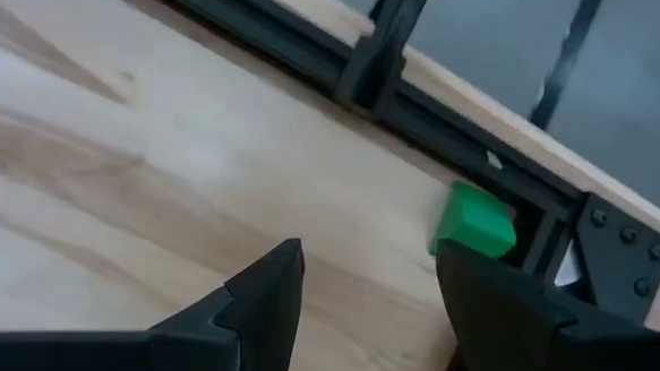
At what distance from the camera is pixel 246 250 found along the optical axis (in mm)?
170

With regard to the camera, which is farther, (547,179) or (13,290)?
(547,179)

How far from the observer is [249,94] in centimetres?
17.3

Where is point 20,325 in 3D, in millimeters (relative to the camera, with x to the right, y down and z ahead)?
(-127, 57, 153)

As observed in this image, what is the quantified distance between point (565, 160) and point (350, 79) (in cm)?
13.2

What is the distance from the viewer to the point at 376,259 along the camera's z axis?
0.594 feet

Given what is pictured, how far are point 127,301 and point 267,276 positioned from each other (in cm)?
11.4

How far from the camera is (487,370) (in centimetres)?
8.0

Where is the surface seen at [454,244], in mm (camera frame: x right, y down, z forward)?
(34, 16, 100)

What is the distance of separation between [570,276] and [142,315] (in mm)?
203

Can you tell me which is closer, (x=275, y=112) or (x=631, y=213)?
(x=275, y=112)

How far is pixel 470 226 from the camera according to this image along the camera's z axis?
0.580 feet

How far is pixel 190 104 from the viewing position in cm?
16.8

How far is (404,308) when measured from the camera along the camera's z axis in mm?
183

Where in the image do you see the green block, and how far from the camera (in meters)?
[477, 225], 0.177 meters

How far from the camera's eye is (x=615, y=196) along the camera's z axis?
0.200 metres

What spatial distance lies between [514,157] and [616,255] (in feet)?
0.243
